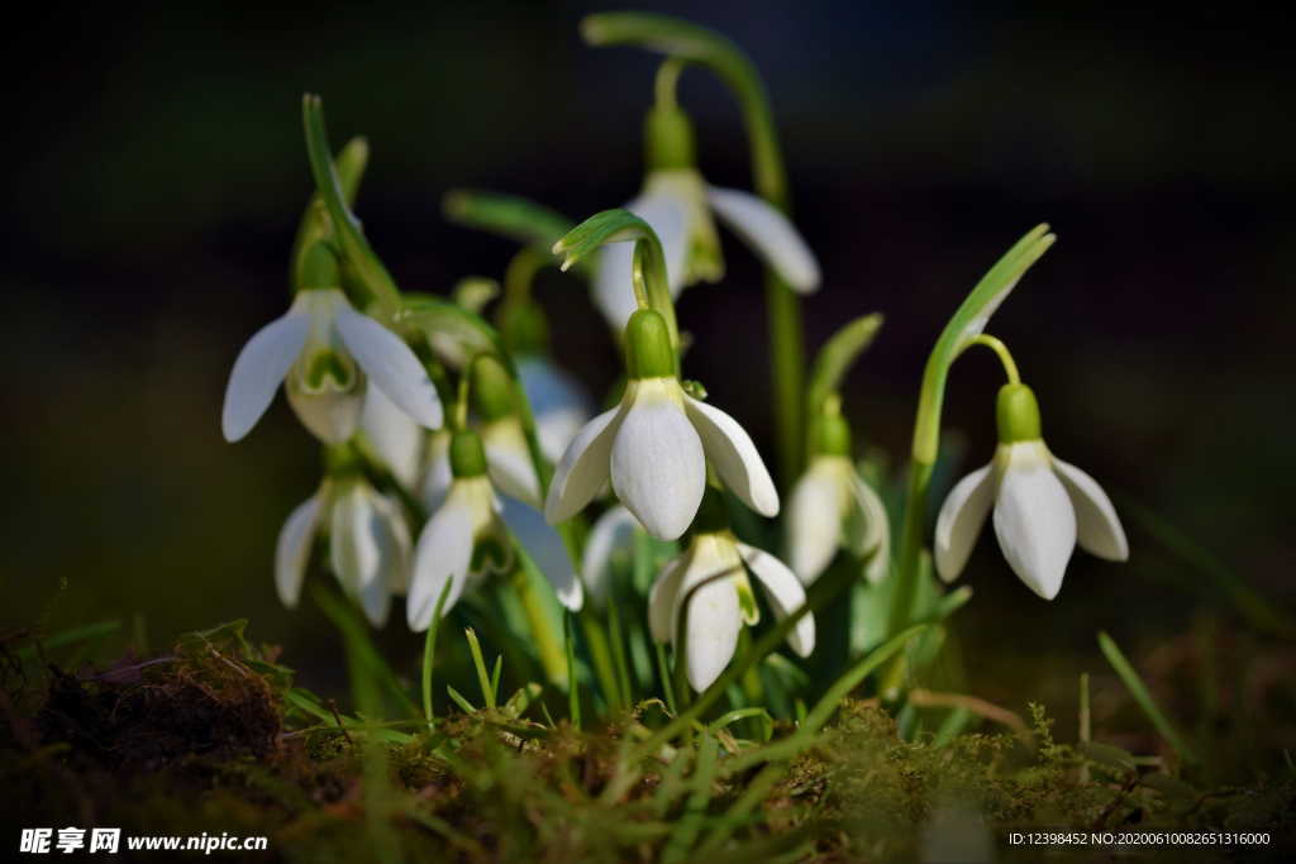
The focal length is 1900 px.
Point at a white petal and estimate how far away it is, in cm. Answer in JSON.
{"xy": [708, 606], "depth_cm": 25.6}
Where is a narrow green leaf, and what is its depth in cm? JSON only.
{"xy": [1144, 697], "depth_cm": 28.2}
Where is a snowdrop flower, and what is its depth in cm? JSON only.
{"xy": [658, 447], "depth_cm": 24.4}
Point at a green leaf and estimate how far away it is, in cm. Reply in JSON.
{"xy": [343, 213], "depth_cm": 26.5}
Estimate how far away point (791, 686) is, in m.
0.29
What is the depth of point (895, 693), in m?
0.29
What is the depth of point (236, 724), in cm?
25.1
